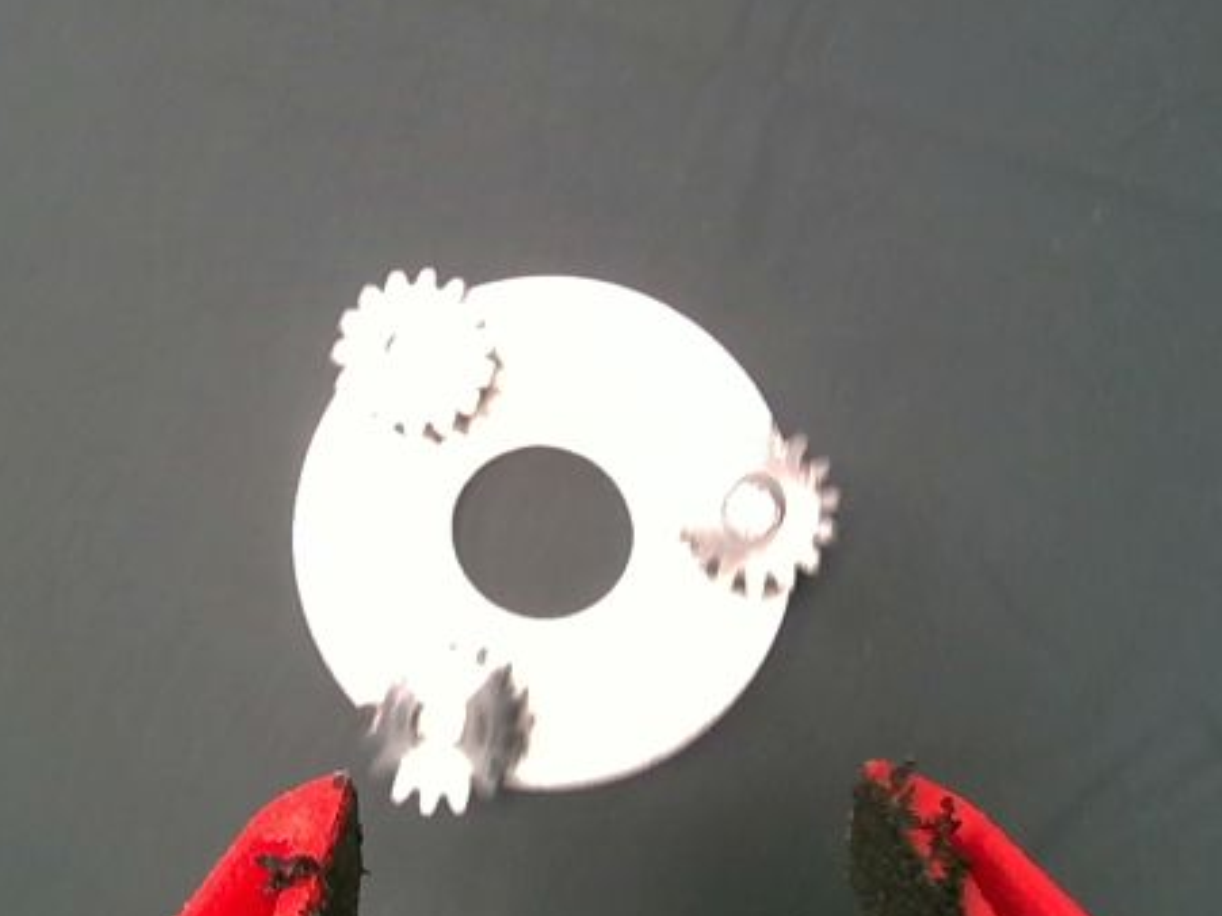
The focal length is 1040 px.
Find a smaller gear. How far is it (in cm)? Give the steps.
Position in the image: (448, 733)
Edge pixels: (391, 772), (522, 690)
Size in pixels = sqrt((522 - 391)^2 + (772 - 690)^2) = 155 px
True size: about 4.2 cm
Depth = focal length * true size / size in pixels = 1040 * 4.2 / 155 = 28.2 cm
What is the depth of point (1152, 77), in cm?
28.9
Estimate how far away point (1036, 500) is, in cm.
28.4
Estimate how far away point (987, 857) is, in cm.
7.9
